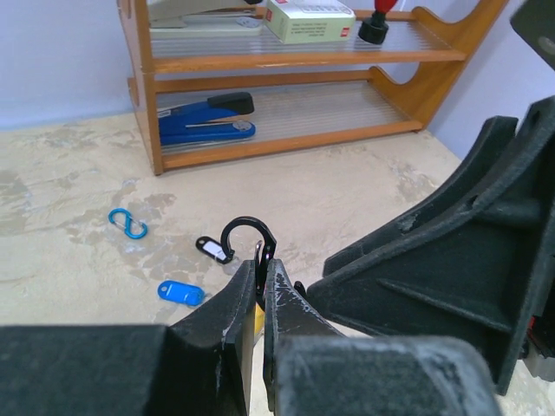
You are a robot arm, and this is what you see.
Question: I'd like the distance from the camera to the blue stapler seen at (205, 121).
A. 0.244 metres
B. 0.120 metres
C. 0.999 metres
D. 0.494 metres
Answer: D

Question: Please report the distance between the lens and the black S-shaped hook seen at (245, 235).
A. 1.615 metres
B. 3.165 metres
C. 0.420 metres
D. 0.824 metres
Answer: C

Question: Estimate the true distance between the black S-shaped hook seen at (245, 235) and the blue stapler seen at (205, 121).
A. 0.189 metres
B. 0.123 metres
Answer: A

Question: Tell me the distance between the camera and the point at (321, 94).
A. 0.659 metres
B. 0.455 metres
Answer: A

